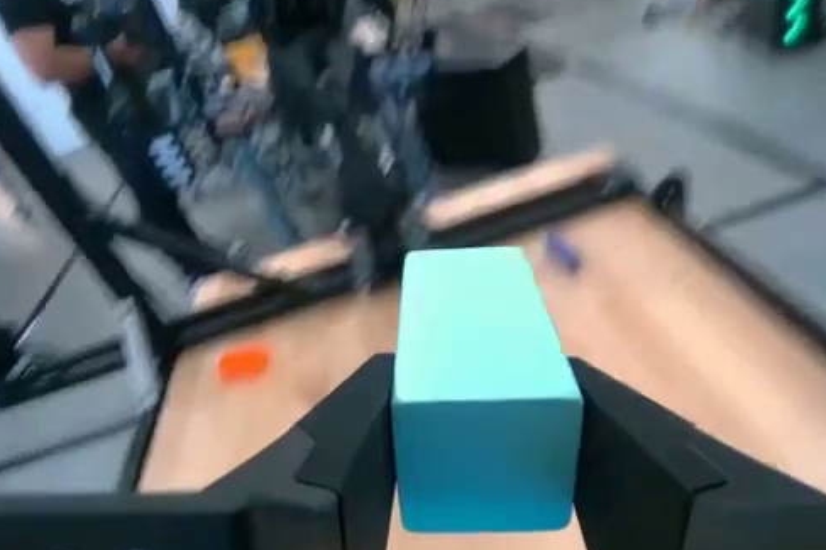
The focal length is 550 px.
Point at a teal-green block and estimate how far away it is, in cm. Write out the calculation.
Location: (486, 386)
Edge pixels: (393, 390), (579, 390)
Apparent size = 579 − 393 = 186 px
True size ≈ 2.9 cm
Depth = focal length × true size / apparent size = 550 × 2.9 / 186 = 8.6 cm
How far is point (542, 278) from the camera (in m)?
0.711
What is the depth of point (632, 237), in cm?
72.5
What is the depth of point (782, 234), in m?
1.907
